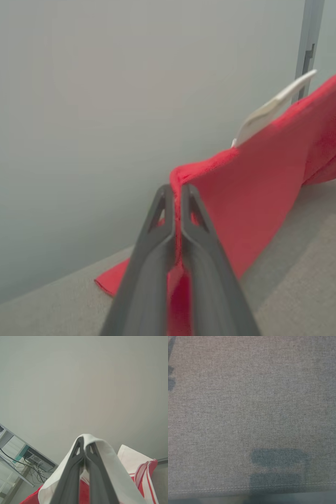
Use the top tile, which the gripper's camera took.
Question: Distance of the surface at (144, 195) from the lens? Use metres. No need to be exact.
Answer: roughly 0.60 metres

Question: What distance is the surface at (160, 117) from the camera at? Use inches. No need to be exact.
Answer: roughly 21 inches

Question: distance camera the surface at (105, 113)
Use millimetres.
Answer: roughly 478 millimetres

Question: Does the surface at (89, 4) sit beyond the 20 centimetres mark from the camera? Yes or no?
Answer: yes

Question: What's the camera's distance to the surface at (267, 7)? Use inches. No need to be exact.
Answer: roughly 21 inches

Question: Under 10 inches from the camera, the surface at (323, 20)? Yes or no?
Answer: no

